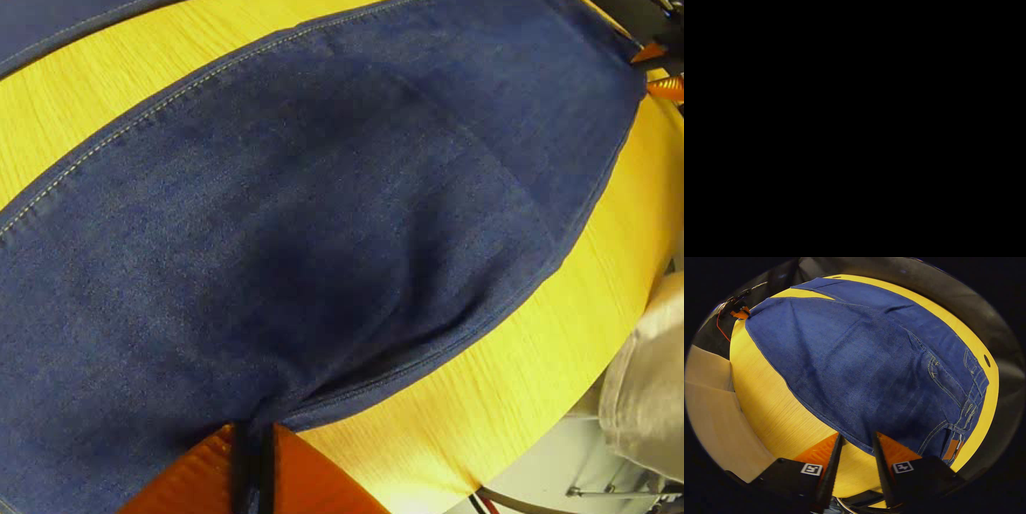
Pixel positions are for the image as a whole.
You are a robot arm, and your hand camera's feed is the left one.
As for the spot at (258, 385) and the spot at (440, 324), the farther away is the spot at (440, 324).
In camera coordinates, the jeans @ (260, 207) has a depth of 14 cm.
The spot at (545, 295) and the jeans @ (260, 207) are 14 cm apart.
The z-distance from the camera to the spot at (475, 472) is 14 cm.
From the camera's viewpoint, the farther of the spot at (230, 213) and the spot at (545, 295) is the spot at (545, 295).
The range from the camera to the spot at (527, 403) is 15 cm.
